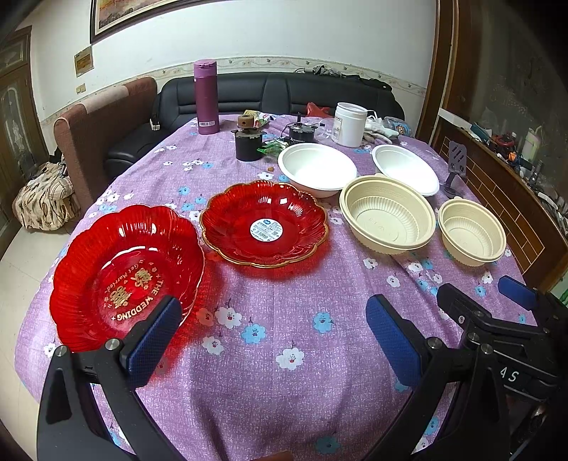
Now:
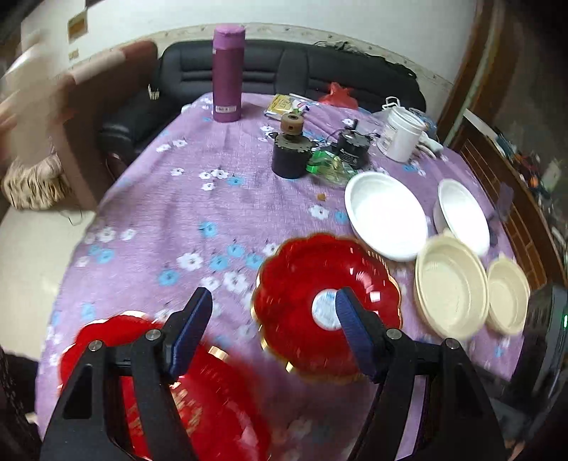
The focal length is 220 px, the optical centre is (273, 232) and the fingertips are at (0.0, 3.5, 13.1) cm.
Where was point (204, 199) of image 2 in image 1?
[184, 175]
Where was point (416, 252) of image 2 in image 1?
[342, 186]
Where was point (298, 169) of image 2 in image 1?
[254, 153]
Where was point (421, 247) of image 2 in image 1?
[347, 183]
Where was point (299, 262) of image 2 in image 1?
[240, 198]
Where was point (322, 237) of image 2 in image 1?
[260, 182]
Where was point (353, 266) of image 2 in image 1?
[286, 200]
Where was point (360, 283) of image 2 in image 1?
[292, 211]
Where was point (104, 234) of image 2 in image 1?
[112, 197]
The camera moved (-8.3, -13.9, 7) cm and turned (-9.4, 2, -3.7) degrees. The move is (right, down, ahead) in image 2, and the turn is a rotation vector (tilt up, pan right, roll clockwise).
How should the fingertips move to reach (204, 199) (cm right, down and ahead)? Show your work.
Same point in image 1: (184, 175)
Lens distortion: too large to triangulate
Depth by eye ~ 29.3 cm
Right of the camera ~ -9.6 cm
Down from the camera ~ -4.6 cm
Offset = (right, down, depth) - fingertips = (-9.6, -4.6, 29.3) - (0.0, 3.5, 13.1) = (-9.6, -8.1, 16.2) cm
Between the fingers? no
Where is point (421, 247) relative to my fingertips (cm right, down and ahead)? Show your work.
Same point in image 1: (347, 183)
Lens distortion: too large to triangulate
Depth by eye ~ 23.4 cm
Right of the camera ~ 19.0 cm
Down from the camera ~ 2.0 cm
Offset = (right, down, depth) - fingertips = (19.0, 2.0, 23.4) - (0.0, 3.5, 13.1) = (19.0, -1.5, 10.3) cm
Between the fingers? no
